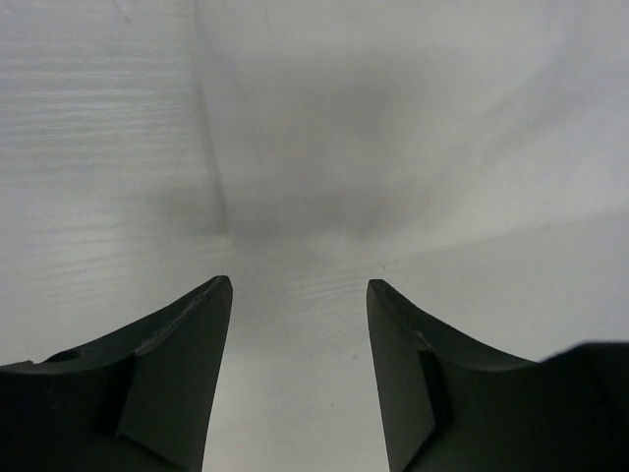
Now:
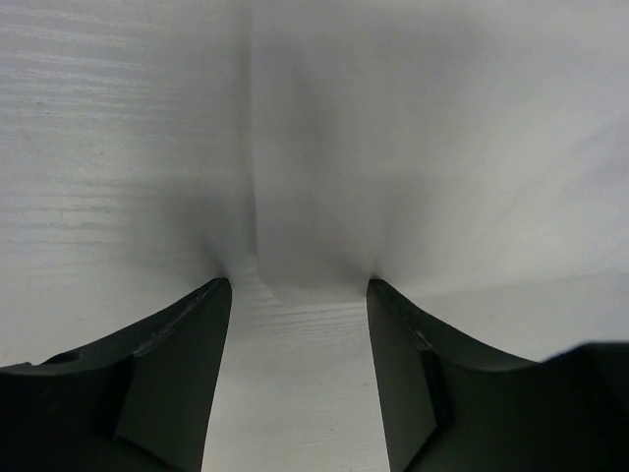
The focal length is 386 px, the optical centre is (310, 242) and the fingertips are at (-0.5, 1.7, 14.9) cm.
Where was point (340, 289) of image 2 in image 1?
[313, 263]
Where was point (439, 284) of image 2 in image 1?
[398, 249]
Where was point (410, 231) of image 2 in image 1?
[360, 203]
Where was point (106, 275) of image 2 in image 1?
[110, 269]
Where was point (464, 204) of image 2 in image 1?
[401, 174]
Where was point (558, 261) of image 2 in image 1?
[501, 217]
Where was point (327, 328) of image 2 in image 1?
[311, 302]
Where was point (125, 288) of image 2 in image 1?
[127, 279]
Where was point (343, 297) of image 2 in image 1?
[317, 270]
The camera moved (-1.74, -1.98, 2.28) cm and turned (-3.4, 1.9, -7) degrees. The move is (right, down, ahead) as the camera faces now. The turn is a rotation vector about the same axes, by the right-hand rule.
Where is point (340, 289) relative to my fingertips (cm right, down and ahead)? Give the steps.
Same point in image 1: (313, 263)
Lens distortion: small
With the camera's turn undone = (313, 263) rotated by (3.4, -1.9, 7) degrees = (299, 240)
Shift in y = 240 − 289 = -49 px
Pixels from centre = 240 − 242 = -2 px
Depth = (focal length × move down − pixels from centre × move ahead) / shift = (386 × (-1.98) − (-2) × 2.28) / (-49) = (-764.28 − (-4.56)) / (-49) = -759.72 / (-49) = 15.5 cm
Right of the camera = (x − centre x) × depth / focal length = (340 − 310) × 15.5 / 386 = 1.2 cm
Down from the camera = (y − centre y) × depth / focal length = (289 − 242) × 15.5 / 386 = 1.9 cm
Offset = (right, down, depth) − fingertips = (1.2, 1.9, 15.5) − (-0.5, 1.7, 14.9) = (1.7, 0.2, 0.6) cm
Between the fingers? yes
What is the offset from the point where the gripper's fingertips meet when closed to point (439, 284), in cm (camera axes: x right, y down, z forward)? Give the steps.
Same point in image 1: (398, 249)
Lens distortion: small
With the camera's turn undone = (398, 249) rotated by (3.4, -1.9, 7) degrees = (385, 236)
Shift in x = 385 − 439 = -54 px
Pixels from centre = 385 − 310 = 75 px
Depth = (focal length × move right − pixels from centre × move ahead) / shift = (386 × (-1.74) − 75 × 2.28) / (-54) = (-671.64 − 171) / (-54) = -842.64 / (-54) = 15.6 cm
Right of the camera = (x − centre x) × depth / focal length = (439 − 310) × 15.6 / 386 = 5.2 cm
Down from the camera = (y − centre y) × depth / focal length = (284 − 242) × 15.6 / 386 = 1.7 cm
Offset = (right, down, depth) − fingertips = (5.2, 1.7, 15.6) − (-0.5, 1.7, 14.9) = (5.7, 0.0, 0.7) cm
Between the fingers? no
